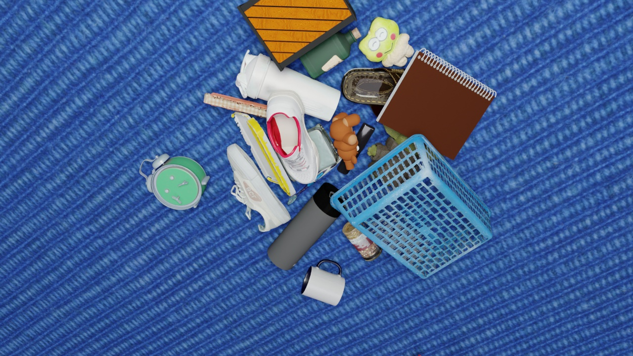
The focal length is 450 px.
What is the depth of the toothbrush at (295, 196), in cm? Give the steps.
Edge pixels: (286, 203), (340, 157)
Actual size across the line of sight ~ 17.5 cm
Size in the image = sqrt((340 - 286)**2 + (203 - 157)**2) = 71 px
Distance = focal length * actual size / size in the image = 450 * 17.5 / 71 = 110.9 cm
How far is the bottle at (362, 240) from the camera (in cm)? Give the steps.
Edge pixels: (342, 228), (377, 257)
Actual size across the line of sight ~ 11.6 cm
Size in the image = sqrt((377 - 342)**2 + (257 - 228)**2) = 45 px
Distance = focal length * actual size / size in the image = 450 * 11.6 / 45 = 116.0 cm
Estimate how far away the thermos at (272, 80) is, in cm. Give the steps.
Edge pixels: (239, 71), (337, 106)
Actual size across the line of sight ~ 22.5 cm
Size in the image = sqrt((337 - 239)**2 + (106 - 71)**2) = 104 px
Distance = focal length * actual size / size in the image = 450 * 22.5 / 104 = 97.4 cm
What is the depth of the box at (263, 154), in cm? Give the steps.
Edge pixels: (243, 113), (288, 196)
Actual size across the line of sight ~ 21.3 cm
Size in the image = sqrt((288 - 243)**2 + (196 - 113)**2) = 94 px
Distance = focal length * actual size / size in the image = 450 * 21.3 / 94 = 102.0 cm
